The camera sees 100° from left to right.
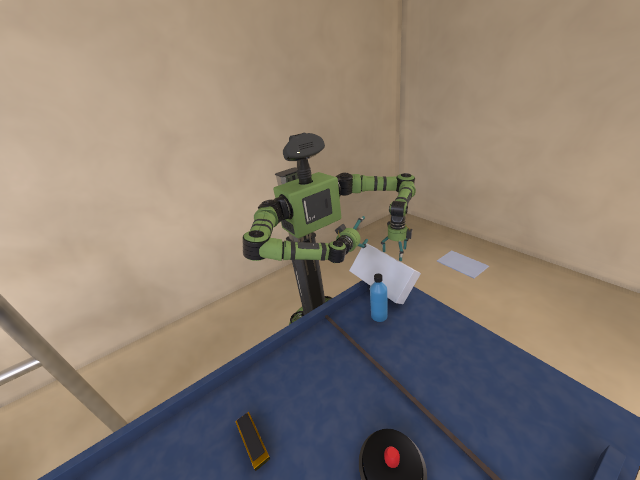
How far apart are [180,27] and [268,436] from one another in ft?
7.33

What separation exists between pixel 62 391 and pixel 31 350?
3.502 ft

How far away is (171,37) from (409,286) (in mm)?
2034

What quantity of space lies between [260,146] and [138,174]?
91.1 cm

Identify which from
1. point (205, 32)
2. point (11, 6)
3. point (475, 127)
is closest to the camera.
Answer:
point (11, 6)

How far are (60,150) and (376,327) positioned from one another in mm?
2017

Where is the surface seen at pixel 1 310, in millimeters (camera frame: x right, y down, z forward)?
(-1287, 285, 1085)

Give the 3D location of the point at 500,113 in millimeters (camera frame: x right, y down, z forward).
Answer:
(1502, -1052, 2234)

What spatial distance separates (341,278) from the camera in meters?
2.56

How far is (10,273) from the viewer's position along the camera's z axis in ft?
5.37

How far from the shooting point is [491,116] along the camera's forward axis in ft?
7.53

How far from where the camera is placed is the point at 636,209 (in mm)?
1813

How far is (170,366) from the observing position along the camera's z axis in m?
1.96

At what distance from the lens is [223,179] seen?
2.17 meters

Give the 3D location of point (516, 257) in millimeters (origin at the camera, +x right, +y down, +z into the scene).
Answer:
(1817, 162, 2482)

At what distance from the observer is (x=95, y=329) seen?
2018mm

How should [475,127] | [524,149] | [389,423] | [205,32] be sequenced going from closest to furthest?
1. [389,423]
2. [205,32]
3. [524,149]
4. [475,127]

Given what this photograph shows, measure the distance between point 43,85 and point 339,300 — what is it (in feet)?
6.37

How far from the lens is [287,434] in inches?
31.58

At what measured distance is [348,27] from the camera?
91.10 inches

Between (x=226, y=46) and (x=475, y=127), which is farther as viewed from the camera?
(x=475, y=127)

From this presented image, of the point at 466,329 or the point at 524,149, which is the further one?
the point at 524,149

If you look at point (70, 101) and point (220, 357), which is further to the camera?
point (220, 357)
